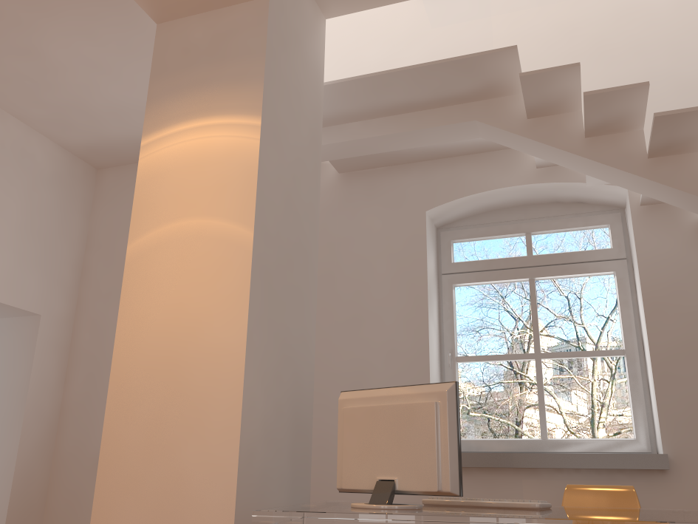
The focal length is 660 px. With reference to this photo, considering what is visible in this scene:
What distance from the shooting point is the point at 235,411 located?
2484 mm

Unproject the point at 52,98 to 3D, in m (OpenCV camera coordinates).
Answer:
(-2.14, -1.18, 4.68)

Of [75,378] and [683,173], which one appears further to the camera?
[75,378]

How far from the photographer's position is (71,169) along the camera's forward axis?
5.46 metres

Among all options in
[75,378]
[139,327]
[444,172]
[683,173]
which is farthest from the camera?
[75,378]

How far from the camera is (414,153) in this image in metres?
4.59

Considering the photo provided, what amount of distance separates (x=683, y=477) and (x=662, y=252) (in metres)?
1.29

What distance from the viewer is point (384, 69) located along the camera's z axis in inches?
199

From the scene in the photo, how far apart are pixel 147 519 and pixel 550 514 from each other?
1464mm

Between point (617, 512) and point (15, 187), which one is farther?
point (15, 187)

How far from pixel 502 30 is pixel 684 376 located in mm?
2697

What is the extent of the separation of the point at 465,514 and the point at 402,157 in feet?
10.2

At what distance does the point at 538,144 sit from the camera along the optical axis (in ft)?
12.4

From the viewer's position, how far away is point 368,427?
2.40 meters

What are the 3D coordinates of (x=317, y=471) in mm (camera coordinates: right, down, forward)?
(-202, 1361, 4280)

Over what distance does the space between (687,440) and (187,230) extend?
291cm

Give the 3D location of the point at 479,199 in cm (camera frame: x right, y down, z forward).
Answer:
(92, -44, 460)

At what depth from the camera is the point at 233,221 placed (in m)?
2.75

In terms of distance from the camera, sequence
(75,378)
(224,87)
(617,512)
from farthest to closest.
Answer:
(75,378)
(224,87)
(617,512)

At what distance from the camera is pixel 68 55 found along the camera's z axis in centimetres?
419

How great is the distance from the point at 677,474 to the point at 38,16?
14.7 ft

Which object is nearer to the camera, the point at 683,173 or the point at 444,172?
the point at 683,173

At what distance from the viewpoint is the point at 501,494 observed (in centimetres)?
387
